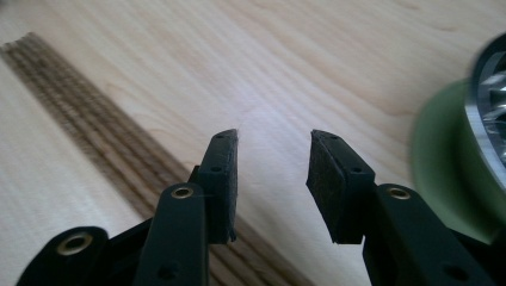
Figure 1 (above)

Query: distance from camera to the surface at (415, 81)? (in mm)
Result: 180 millimetres
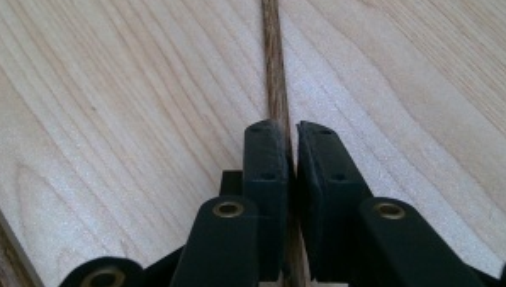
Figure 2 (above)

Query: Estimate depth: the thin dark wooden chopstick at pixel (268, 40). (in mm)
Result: 128 millimetres
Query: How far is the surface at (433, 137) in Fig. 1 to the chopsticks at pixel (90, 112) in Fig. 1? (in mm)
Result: 209 millimetres
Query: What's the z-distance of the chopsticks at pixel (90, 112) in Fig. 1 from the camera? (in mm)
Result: 156 millimetres
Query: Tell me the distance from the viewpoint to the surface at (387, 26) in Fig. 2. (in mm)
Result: 131 millimetres
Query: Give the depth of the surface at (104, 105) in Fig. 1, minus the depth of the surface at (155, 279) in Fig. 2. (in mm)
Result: 94 millimetres
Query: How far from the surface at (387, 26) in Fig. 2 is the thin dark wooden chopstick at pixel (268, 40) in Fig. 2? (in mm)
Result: 43 millimetres
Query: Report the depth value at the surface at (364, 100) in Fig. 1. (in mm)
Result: 171 millimetres
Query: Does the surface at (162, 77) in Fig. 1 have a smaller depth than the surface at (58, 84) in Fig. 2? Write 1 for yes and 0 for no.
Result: 0
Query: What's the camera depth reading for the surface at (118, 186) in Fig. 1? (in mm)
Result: 139 millimetres
